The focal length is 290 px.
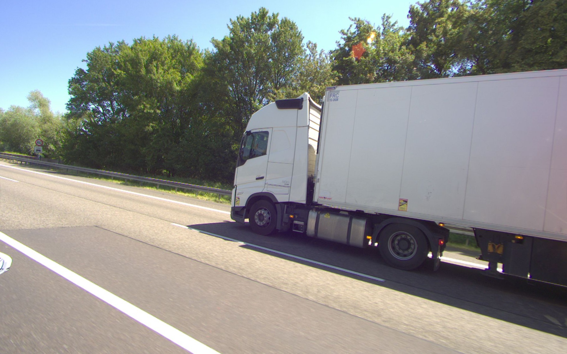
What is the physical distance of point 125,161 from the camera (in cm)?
2902

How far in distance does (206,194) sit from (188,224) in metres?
12.3

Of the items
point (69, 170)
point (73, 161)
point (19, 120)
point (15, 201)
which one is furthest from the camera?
point (19, 120)

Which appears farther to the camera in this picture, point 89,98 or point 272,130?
point 89,98

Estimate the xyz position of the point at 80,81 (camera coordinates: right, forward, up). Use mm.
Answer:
(-24136, 34395, 11753)

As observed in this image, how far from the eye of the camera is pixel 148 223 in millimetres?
8128

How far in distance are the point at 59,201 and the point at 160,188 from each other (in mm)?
12157

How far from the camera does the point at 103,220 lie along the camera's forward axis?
7.75m

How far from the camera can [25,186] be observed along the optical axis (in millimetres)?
13139

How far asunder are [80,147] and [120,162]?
25.3 feet

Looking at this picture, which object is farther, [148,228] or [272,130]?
[272,130]

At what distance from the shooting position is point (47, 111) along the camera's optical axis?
2115 inches

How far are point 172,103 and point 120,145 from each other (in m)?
7.53

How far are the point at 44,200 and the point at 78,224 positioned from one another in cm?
438

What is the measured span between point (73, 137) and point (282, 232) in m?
38.7

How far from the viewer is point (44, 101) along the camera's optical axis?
56.6 m

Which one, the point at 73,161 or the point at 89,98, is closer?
the point at 89,98

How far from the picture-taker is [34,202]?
927cm

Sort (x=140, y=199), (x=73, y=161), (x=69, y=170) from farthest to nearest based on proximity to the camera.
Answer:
(x=73, y=161) > (x=69, y=170) > (x=140, y=199)

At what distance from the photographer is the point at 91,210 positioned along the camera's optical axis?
354 inches

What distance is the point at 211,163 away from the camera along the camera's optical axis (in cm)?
2431

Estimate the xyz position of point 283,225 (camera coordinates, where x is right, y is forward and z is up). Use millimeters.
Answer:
(-23, 7944, -1067)

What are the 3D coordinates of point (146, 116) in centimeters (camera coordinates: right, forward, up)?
(-1215, 2562, 584)
